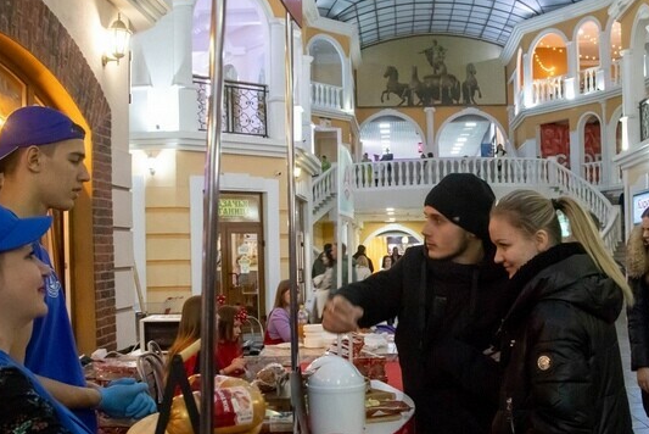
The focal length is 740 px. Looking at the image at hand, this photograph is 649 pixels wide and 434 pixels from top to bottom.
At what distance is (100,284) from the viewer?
5.85 m

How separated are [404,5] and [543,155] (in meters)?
8.20

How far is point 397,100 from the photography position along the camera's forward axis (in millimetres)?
32095

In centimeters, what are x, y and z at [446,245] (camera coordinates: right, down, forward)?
(43, 10, 258)

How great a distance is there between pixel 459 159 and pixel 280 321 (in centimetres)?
1586

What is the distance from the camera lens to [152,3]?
7.04 m

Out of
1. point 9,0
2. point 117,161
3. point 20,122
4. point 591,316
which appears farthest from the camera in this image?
point 117,161

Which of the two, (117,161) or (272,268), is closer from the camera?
(117,161)

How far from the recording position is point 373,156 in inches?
1176

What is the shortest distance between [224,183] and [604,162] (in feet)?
46.5

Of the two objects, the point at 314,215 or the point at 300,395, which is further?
the point at 314,215

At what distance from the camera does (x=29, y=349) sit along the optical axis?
2169 mm

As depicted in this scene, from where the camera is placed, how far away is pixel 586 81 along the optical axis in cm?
2380

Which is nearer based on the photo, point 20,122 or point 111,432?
point 20,122

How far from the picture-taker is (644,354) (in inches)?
152

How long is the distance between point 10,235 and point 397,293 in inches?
57.9

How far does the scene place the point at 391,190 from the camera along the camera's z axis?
69.2 ft

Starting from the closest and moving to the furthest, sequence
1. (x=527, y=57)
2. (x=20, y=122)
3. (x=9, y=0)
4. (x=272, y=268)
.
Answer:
(x=20, y=122) → (x=9, y=0) → (x=272, y=268) → (x=527, y=57)

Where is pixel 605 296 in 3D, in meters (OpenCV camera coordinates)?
(0.79, 0.22, 2.02)

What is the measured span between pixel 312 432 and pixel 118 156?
4697 millimetres

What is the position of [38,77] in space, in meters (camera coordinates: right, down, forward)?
(-1.99, -0.96, 5.37)

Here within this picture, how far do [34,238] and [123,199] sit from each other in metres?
5.12

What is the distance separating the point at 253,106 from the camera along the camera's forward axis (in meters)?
13.7
